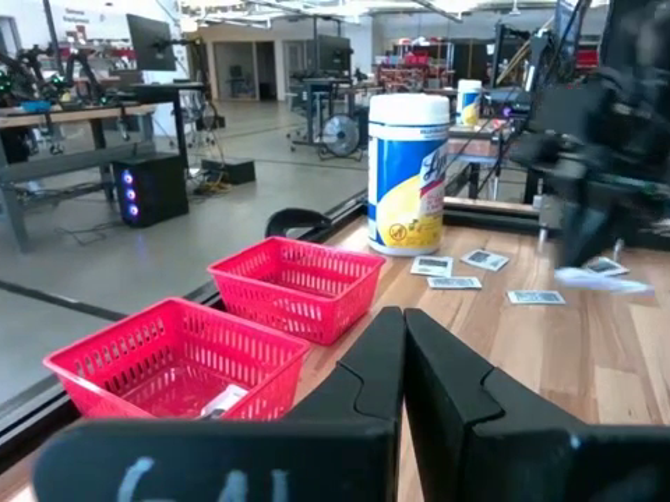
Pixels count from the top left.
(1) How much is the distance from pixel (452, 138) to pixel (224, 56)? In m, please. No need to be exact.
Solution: 4.3 m
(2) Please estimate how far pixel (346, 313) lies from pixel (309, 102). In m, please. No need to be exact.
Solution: 4.8 m
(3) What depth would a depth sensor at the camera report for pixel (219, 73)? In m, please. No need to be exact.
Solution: 5.3 m
